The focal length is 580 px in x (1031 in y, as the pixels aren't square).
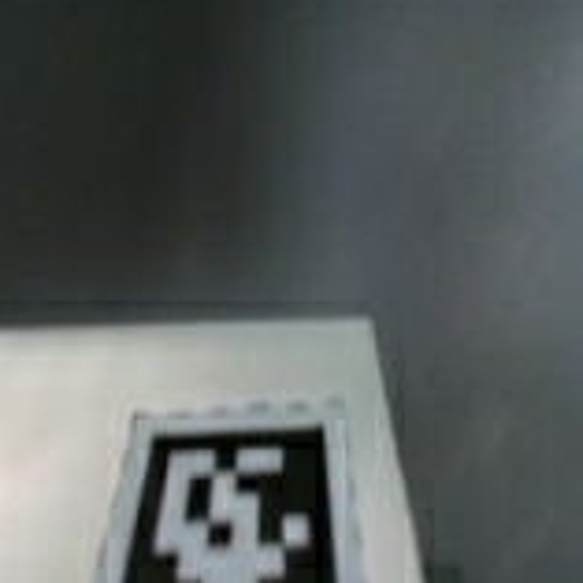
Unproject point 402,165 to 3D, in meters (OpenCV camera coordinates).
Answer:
(0.027, -0.017, 0.142)

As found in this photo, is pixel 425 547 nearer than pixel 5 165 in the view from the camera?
No

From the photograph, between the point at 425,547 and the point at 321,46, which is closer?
the point at 321,46

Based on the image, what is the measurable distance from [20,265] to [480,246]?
0.113 m

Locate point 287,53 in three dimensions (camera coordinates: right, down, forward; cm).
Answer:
(-0.1, -3.0, 13.4)

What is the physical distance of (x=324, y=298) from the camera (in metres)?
0.148

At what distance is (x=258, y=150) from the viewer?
138 millimetres

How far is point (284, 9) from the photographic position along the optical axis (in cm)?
13.1

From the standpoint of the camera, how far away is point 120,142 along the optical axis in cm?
13.5

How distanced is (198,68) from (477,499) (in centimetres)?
10.1

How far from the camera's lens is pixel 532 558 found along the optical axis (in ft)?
0.563

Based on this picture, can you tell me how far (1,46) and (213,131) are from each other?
0.153 ft

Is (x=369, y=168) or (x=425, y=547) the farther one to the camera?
(x=425, y=547)

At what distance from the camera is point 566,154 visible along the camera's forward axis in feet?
0.472

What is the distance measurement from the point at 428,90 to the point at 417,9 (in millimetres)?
11

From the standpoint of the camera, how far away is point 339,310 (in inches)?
5.87

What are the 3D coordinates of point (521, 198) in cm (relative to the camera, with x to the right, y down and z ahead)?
(5.7, -1.3, 14.6)

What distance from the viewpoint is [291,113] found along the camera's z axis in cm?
13.7

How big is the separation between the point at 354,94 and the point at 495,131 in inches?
1.38

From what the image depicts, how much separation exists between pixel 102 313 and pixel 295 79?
0.188ft

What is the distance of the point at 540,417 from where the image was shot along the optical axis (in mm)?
161
